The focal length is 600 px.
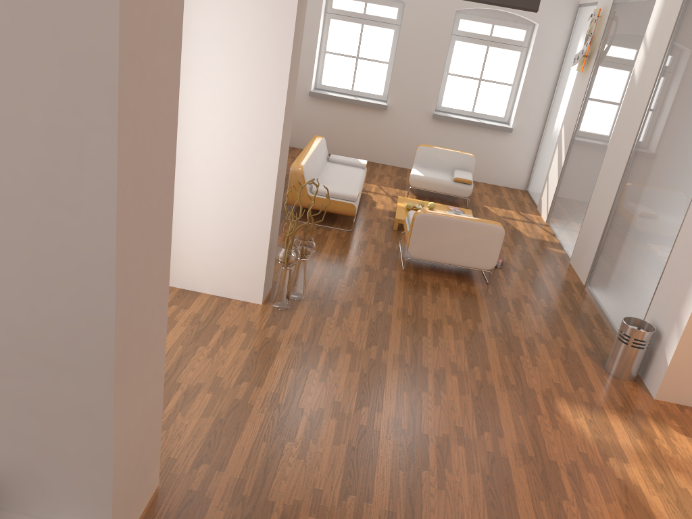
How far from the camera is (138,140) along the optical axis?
2017mm

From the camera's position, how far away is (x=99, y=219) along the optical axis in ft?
6.48

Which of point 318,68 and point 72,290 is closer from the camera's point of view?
point 72,290

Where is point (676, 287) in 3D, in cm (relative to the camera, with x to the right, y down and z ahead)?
(253, 21, 458)

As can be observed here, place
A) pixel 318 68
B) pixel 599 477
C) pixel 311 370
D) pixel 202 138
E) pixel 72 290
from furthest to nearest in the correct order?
1. pixel 318 68
2. pixel 202 138
3. pixel 311 370
4. pixel 599 477
5. pixel 72 290

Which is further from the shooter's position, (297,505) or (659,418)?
(659,418)

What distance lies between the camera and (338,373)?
4.22 metres

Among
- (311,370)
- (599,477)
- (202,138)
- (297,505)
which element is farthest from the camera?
(202,138)

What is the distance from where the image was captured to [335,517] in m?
3.02

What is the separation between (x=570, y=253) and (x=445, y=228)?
7.50 feet

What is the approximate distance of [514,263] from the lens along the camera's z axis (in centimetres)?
686

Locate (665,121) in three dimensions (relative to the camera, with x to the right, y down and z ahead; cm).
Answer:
(287, -124, 538)

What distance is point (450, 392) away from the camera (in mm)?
4218

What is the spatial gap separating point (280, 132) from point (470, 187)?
4.67 meters

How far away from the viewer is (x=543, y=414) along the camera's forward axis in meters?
4.16

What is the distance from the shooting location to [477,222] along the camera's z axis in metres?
5.87

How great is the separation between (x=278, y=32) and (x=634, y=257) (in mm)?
3714

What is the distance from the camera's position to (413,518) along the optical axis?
3098mm

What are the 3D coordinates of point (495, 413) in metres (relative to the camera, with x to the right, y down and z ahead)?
(1.02, 1.05, 4.08)

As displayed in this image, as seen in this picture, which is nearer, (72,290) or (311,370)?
(72,290)

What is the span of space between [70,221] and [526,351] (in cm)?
392

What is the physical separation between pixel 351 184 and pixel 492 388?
3.82 meters

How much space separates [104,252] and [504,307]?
4.39 meters
